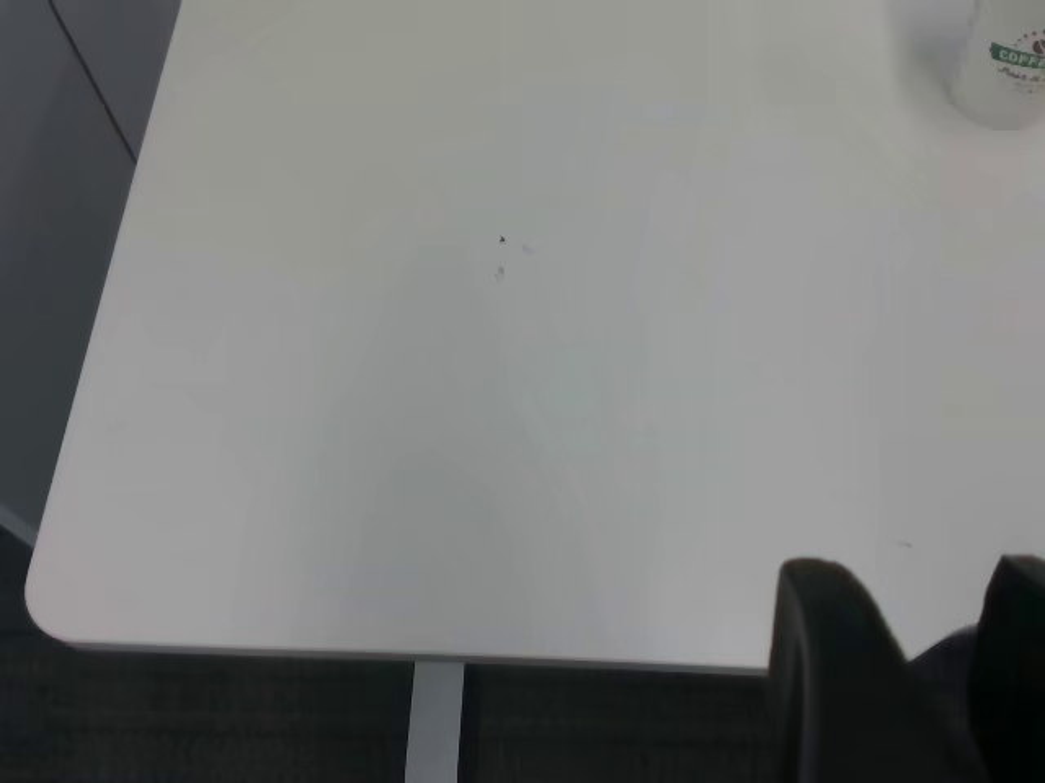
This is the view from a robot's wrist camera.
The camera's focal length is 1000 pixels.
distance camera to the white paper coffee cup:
56.3 centimeters
